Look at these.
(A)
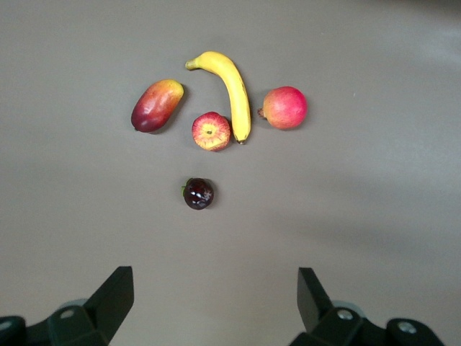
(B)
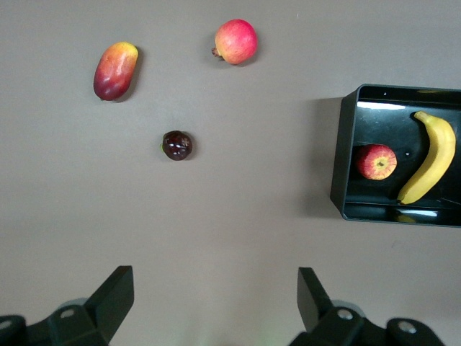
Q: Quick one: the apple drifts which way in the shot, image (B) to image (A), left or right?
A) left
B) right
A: A
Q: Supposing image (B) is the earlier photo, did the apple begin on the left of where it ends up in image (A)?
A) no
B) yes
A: A
